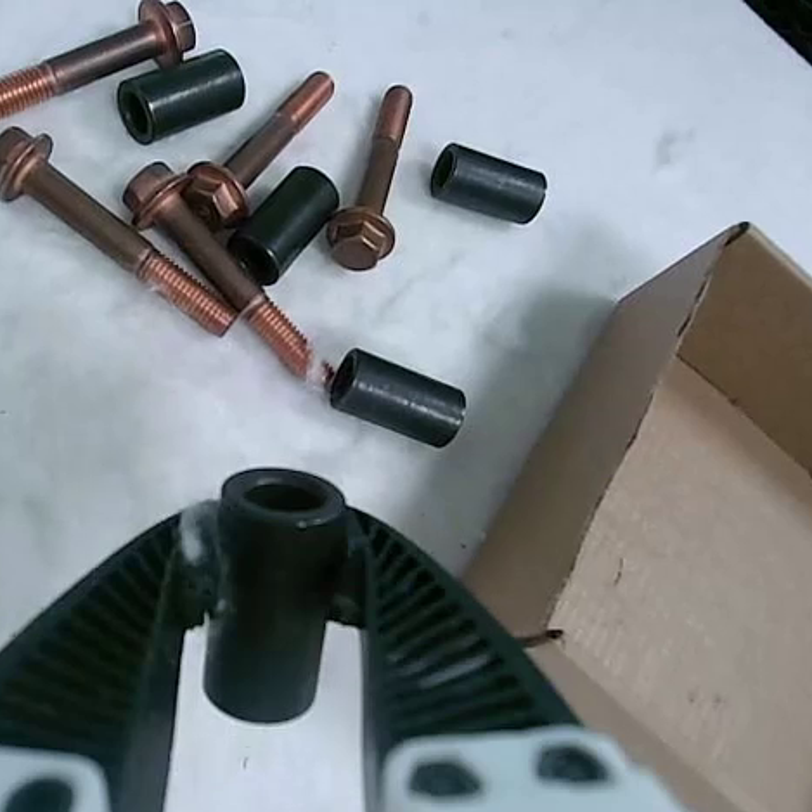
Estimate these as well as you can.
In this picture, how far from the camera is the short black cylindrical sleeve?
116 mm
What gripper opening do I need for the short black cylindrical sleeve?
19 mm
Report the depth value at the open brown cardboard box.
263 mm
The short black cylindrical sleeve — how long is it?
40 mm
